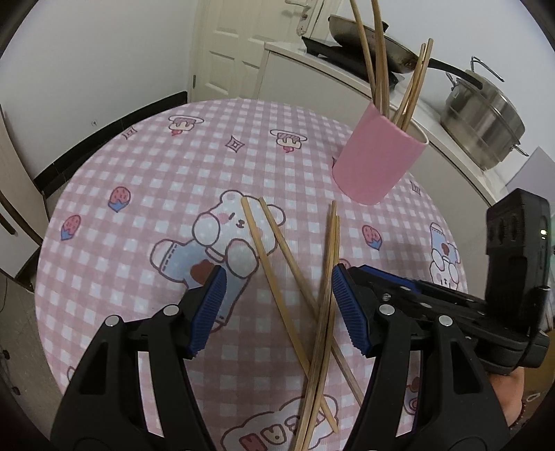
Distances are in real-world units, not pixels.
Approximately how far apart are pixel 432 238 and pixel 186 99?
1.830 metres

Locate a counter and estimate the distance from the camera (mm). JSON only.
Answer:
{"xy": [312, 59], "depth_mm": 418}

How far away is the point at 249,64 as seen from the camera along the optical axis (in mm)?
1008

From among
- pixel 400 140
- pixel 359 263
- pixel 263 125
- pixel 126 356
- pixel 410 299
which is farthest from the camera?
pixel 263 125

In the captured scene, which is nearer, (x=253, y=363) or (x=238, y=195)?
(x=253, y=363)

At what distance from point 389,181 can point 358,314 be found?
0.189 metres

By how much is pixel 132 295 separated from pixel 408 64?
28.25 inches

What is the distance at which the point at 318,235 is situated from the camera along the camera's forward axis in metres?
0.210

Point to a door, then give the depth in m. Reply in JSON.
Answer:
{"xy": [242, 45], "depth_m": 0.936}

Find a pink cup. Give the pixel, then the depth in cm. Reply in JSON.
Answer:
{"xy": [376, 156], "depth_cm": 20.2}

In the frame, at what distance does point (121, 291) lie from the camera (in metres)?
0.128

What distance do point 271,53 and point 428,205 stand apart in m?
0.518

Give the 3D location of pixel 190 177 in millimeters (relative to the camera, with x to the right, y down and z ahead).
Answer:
(-93, -39, 209)

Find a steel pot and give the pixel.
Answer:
[485, 118]

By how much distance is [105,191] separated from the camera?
169 millimetres

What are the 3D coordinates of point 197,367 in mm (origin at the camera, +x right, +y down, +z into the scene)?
(-59, 109, 115)

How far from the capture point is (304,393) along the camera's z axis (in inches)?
4.72

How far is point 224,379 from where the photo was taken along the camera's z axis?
0.379ft

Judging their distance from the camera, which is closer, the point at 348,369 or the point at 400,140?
the point at 348,369

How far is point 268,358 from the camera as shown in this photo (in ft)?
0.436

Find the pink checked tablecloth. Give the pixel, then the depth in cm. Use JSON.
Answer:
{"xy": [138, 180], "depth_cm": 18.9}

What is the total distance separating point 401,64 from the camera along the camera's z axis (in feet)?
1.332
